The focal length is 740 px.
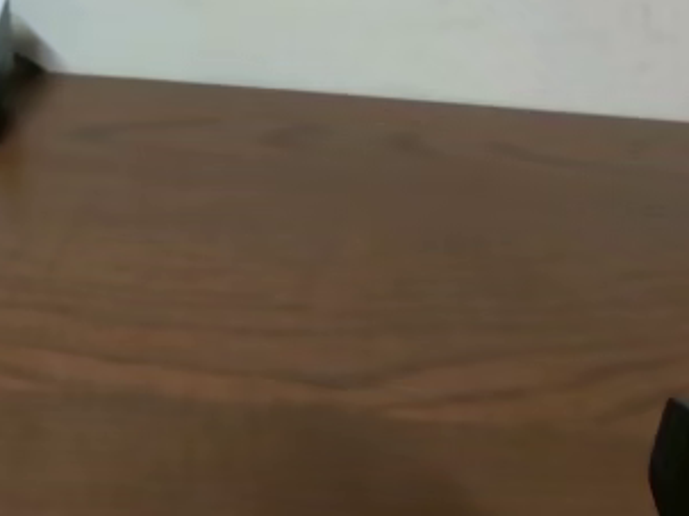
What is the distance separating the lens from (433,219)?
46.8cm

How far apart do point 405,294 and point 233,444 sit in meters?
0.137

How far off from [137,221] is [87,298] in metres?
0.074

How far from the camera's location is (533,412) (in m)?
0.343

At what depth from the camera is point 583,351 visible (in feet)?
1.251

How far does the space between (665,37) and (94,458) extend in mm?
532

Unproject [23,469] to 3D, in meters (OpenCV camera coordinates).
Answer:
(-0.124, 0.082, 0.279)

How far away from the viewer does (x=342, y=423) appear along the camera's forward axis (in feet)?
1.055

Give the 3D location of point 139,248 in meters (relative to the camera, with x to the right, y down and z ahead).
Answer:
(-0.114, -0.005, 0.402)

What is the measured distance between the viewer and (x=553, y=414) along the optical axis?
1.126 feet

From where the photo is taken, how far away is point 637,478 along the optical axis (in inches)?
12.64

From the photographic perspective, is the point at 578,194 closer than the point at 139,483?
No

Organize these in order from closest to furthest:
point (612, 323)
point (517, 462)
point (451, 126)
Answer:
1. point (517, 462)
2. point (612, 323)
3. point (451, 126)

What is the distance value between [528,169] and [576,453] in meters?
0.260

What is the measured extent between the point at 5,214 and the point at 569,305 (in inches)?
12.61

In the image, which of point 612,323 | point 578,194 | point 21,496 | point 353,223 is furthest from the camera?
point 578,194

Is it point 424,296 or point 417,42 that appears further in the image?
point 417,42

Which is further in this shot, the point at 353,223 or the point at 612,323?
the point at 353,223

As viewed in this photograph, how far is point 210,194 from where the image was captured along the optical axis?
1.502ft

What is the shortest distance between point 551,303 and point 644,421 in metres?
0.084

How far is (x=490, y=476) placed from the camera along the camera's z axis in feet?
1.020

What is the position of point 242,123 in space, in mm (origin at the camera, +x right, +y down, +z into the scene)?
(-77, -101, 544)

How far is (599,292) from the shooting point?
1.397 ft
